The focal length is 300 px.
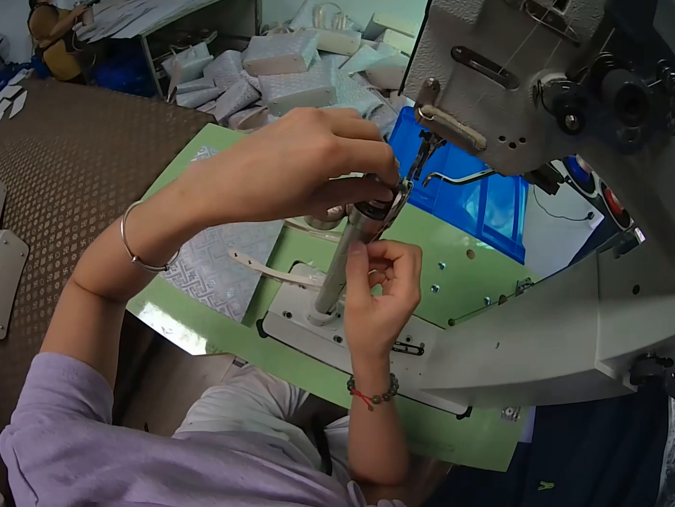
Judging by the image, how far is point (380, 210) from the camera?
0.773 feet

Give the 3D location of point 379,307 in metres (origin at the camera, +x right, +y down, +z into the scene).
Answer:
(0.037, 0.047, 0.255)

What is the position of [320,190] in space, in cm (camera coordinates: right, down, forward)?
(-1.0, -4.0, 18.3)

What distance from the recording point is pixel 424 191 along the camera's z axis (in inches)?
32.08

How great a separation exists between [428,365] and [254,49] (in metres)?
1.505

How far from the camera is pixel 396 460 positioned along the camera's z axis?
0.285 m

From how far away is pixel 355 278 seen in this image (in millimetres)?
253

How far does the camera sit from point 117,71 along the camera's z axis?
175.0cm

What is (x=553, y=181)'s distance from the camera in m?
0.167

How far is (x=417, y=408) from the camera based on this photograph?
585 mm

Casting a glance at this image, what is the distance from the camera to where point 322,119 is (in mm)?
162

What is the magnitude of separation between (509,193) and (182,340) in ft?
3.471

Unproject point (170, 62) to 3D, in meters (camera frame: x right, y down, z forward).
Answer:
(-1.180, -1.399, 1.540)

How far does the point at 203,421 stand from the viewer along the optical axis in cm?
44.0
